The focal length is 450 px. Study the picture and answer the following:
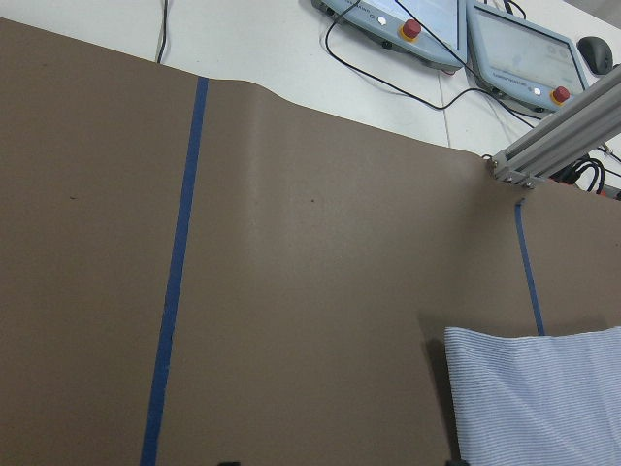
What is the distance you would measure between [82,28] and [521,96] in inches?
28.34

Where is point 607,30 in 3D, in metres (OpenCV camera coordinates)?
(0.778, -0.537, 1.173)

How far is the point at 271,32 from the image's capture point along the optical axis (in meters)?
0.674

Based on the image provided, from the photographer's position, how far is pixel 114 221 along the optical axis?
36.3cm

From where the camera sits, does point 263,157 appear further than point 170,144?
Yes

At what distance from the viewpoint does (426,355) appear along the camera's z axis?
43.1 cm

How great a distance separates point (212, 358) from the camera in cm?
35.1

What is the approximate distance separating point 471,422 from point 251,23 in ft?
1.944

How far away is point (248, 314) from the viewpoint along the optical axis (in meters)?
0.377

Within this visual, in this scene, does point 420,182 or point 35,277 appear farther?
point 420,182

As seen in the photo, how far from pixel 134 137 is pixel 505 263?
0.417 meters

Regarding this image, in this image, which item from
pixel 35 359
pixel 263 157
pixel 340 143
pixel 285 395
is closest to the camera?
pixel 35 359

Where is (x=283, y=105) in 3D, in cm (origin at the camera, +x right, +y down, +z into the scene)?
(-2.9, -13.9, 48.2)

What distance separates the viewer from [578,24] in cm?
111.7

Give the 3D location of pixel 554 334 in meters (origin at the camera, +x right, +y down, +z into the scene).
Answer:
(0.276, 0.112, 0.511)

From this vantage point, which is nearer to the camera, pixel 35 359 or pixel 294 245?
pixel 35 359

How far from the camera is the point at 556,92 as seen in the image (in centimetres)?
85.3

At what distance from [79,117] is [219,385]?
0.254 m

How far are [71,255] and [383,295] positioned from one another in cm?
27.3

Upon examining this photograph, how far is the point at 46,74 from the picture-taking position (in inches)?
15.34

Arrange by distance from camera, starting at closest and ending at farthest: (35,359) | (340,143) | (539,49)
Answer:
(35,359) → (340,143) → (539,49)

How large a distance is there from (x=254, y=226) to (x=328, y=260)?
0.252 ft

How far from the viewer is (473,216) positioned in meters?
0.531
